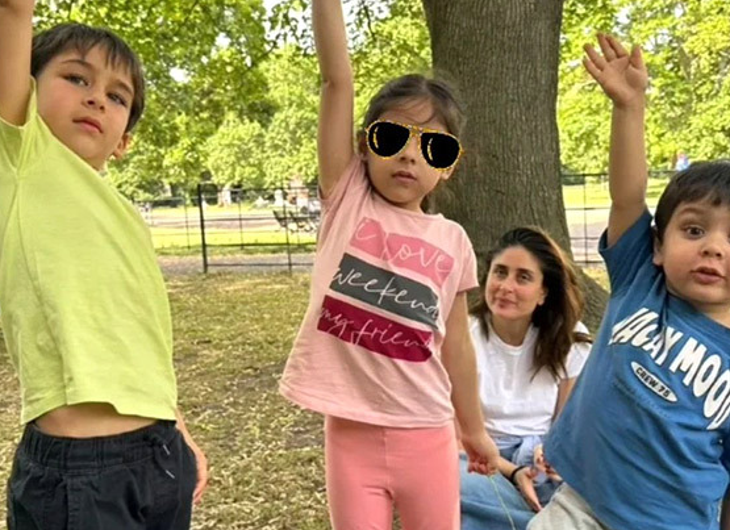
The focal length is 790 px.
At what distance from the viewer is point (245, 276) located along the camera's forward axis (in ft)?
39.5

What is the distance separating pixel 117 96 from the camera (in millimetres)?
1623

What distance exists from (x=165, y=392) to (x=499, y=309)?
5.62 feet

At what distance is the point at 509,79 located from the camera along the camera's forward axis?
4.43 meters

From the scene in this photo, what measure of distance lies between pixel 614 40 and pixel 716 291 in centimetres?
64

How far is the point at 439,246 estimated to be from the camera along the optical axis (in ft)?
6.49

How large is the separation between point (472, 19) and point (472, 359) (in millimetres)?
2878

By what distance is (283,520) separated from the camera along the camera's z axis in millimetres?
3258

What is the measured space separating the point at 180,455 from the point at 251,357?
15.7 feet

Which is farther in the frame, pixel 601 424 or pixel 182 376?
pixel 182 376

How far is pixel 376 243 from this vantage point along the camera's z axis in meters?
1.93

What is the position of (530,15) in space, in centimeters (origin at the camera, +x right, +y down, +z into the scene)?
(93, -141, 446)

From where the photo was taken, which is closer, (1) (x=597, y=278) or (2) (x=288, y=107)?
(1) (x=597, y=278)

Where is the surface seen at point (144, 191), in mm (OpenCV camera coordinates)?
(-10566, -3521, 37472)

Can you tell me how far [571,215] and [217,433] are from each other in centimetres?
1481

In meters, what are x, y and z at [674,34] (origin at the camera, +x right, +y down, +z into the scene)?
(7.12, -5.30, 18.31)

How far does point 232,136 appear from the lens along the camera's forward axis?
1335 inches

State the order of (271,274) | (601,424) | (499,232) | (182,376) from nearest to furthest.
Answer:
(601,424) → (499,232) → (182,376) → (271,274)

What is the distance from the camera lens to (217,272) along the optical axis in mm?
12811

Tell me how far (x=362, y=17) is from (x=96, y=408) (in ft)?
27.1

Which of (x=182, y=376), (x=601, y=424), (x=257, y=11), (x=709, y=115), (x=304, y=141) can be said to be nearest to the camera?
(x=601, y=424)

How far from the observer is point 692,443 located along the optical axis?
168 centimetres

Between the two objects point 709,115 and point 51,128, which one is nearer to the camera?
point 51,128
